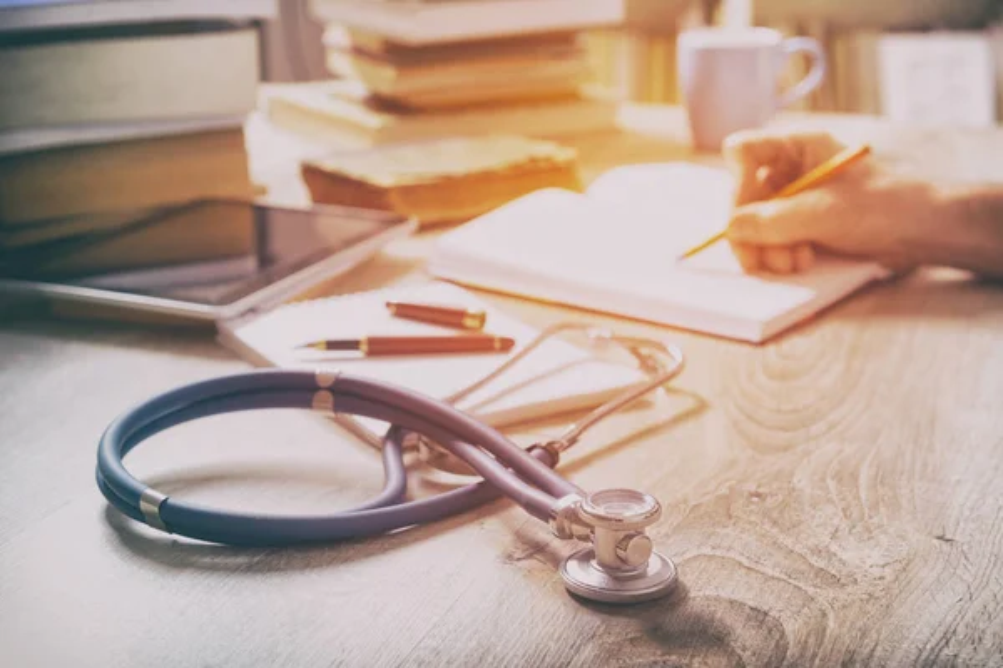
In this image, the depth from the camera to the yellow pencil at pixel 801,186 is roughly 124 cm.
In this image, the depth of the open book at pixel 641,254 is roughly 123 cm.
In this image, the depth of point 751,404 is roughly 104 cm.
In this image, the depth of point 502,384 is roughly 104 cm.
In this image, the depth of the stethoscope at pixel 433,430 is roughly 95 cm.
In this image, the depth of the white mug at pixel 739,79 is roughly 156 cm.
